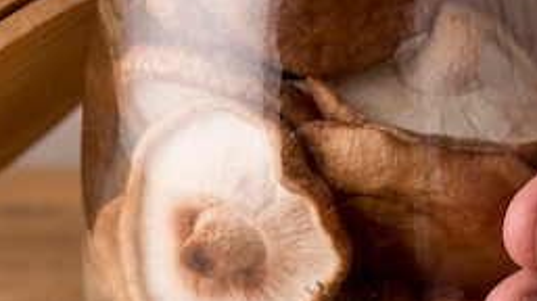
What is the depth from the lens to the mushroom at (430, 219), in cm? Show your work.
Edge pixels: (299, 131), (526, 181)
Real size parallel to the image plane ≈ 4.5 cm
Apparent size = √((526 − 299)² + (181 − 131)²) = 232 px
Focal length ≈ 3340 px
Depth = focal length × real size ÷ apparent size = 3340 × 4.5 ÷ 232 = 64.8 cm
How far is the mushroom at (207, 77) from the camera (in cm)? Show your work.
Edge pixels: (118, 109), (273, 78)
Real size parallel to the image plane ≈ 3.2 cm
Apparent size = √((273 − 118)² + (109 − 78)²) = 158 px
Depth = focal length × real size ÷ apparent size = 3340 × 3.2 ÷ 158 = 67.6 cm
